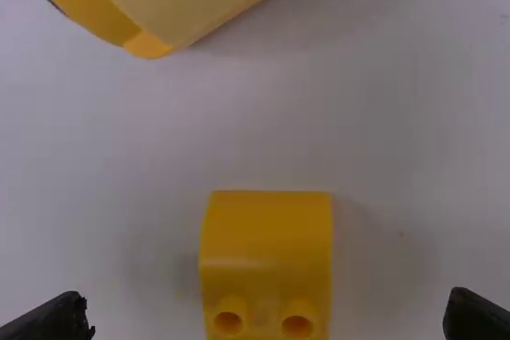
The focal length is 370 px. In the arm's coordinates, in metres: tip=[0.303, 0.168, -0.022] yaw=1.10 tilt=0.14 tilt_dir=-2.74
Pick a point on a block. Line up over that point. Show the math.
Block: pixel (267, 247)
Going straight down, the gripper lands at: (265, 311)
Offset right in the image ~ 0.001 m
Offset up in the image ~ 0.021 m
Image right, in the arm's axes = (cos(yaw), sin(yaw)) = (cos(1.10), sin(1.10)) = (0.454, 0.891)
Image up, in the arm's axes = (-sin(yaw), cos(yaw)) = (-0.891, 0.454)
Move = offset right * image right + offset up * image up = 0.001 * (0.454, 0.891) + 0.021 * (-0.891, 0.454) = (-0.018, 0.010) m
New position = tip + move = (0.303, 0.168) + (-0.018, 0.010) = (0.285, 0.178) m
Distance to move = sqrt((-0.018)**2 + 0.010**2) = 0.021 m
Already lined up (within 0.02 m)? 0.021 >= 0.02, so no
